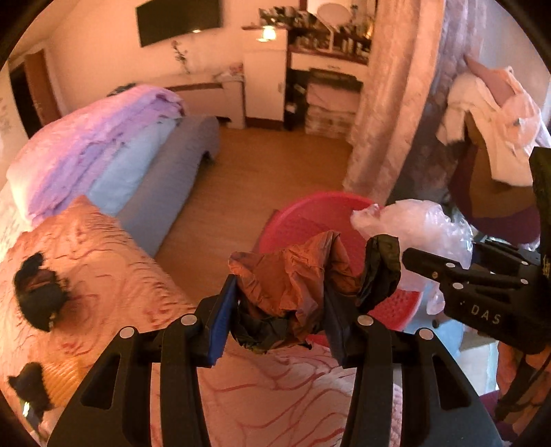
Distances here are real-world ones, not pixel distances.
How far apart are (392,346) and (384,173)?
0.71m

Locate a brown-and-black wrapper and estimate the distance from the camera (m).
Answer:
[289,279], 0.102 m

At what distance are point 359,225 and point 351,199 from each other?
0.12 metres

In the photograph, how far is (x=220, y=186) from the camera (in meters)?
1.07

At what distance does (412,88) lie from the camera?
1.329 ft

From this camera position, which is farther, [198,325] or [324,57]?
[324,57]

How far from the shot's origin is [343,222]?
307 millimetres

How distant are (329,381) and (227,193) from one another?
1015 mm

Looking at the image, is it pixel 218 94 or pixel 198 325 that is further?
pixel 218 94

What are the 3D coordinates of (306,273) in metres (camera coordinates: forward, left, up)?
(0.098, -0.014, -0.021)

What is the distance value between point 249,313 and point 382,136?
731 millimetres

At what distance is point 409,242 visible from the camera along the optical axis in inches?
5.57

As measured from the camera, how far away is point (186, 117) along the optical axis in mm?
968

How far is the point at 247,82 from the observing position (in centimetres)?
115.5

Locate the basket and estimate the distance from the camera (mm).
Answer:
(310, 213), 291 mm

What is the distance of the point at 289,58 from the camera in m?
0.98

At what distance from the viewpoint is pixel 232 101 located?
4.200 ft

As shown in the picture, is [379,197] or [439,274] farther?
[379,197]

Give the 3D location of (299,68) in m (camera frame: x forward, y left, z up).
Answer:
(1.014, -0.140, 0.973)
